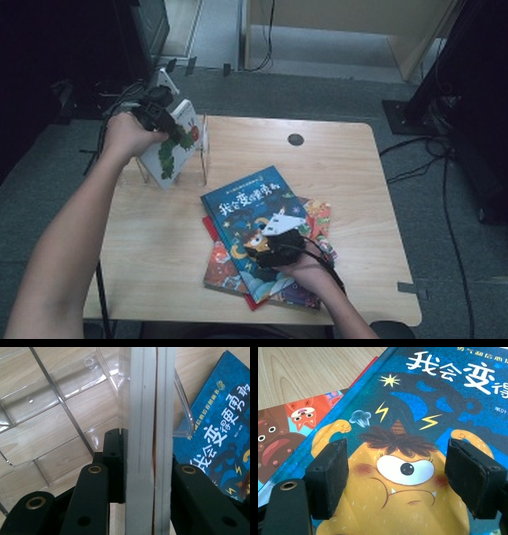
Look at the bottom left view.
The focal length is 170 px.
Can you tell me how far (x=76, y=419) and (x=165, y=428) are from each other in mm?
210

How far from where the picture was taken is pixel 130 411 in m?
0.062

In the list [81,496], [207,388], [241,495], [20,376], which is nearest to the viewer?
[81,496]

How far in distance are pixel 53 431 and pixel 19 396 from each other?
0.068 m

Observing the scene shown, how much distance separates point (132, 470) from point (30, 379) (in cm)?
24.3

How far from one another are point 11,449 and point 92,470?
0.216 meters

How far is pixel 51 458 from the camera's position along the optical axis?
9.73 inches

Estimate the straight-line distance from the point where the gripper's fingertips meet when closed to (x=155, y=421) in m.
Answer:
0.049

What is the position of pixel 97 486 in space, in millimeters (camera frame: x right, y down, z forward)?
(-11, 17, 64)

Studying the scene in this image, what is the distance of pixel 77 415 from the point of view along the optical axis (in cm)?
25.3

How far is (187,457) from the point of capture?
0.267 metres

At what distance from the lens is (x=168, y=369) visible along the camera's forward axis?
6.2cm

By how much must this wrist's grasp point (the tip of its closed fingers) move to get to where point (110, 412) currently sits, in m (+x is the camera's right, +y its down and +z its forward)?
(-0.025, -0.047, 0.153)

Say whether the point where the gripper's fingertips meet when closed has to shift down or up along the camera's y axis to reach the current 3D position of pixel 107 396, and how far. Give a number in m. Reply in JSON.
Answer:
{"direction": "up", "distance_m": 0.072}

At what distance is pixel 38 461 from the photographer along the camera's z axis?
243mm

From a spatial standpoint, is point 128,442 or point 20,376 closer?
point 128,442

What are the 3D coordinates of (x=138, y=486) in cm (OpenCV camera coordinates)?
(0.5, 1.7, 6.5)

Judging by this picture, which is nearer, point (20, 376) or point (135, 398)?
point (135, 398)

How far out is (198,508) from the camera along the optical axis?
56 mm

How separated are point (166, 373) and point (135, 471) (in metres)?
0.038

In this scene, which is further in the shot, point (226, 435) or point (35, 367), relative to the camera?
point (226, 435)

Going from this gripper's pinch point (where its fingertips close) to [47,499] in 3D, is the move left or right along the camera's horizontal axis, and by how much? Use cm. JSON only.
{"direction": "left", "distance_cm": 3.1}

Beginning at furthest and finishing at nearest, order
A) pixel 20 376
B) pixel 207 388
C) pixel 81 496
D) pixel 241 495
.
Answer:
pixel 241 495
pixel 207 388
pixel 20 376
pixel 81 496

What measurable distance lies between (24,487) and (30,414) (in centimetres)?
10.7

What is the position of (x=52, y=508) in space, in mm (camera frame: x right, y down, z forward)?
(-26, 24, 59)

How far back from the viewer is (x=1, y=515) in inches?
9.23

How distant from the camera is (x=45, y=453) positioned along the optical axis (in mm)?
244
